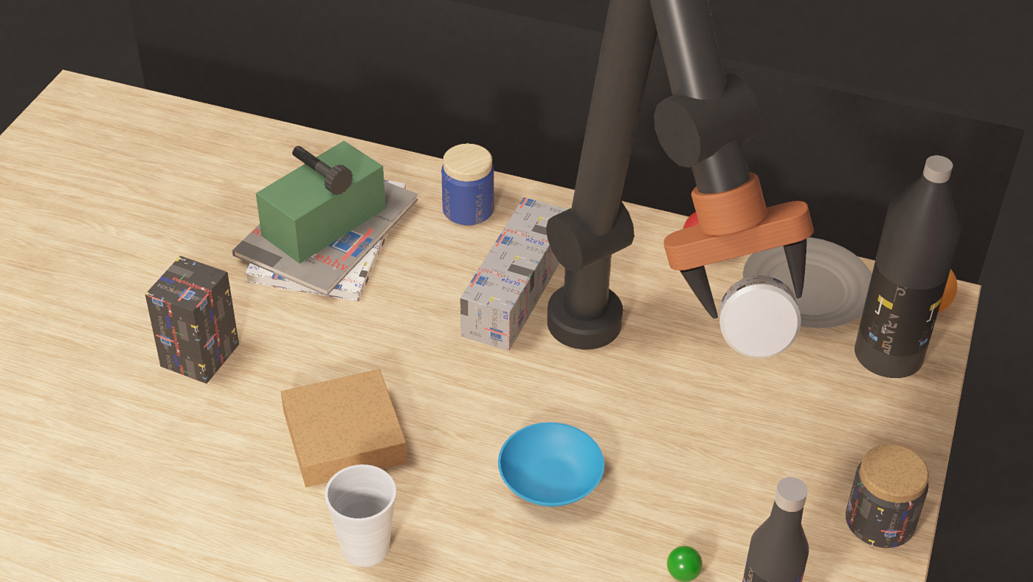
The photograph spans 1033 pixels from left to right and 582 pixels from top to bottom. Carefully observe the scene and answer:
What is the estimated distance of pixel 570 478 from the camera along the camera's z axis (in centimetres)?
179.9

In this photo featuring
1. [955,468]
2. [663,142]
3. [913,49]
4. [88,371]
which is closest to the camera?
[663,142]

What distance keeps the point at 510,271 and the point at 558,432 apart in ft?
0.786

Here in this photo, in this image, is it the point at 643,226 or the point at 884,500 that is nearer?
the point at 884,500

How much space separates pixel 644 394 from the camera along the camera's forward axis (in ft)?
6.239

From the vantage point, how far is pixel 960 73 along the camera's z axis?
379.5cm

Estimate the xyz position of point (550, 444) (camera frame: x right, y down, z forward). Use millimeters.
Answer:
(41, 183, 1826)

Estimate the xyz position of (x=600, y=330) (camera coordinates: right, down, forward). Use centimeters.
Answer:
(10.7, 5.0, 193.4)

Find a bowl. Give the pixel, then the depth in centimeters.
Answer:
[550, 464], 181.4 centimeters

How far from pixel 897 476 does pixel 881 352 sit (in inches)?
9.95

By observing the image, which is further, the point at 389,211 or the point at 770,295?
the point at 389,211

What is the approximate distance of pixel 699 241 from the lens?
158.8 centimetres

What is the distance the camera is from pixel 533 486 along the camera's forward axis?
70.46 inches

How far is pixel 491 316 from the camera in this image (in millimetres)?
1920

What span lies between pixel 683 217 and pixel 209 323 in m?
0.683

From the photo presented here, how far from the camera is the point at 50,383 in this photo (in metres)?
1.900

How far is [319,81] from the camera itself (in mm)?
2506

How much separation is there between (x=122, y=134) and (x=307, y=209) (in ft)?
1.409
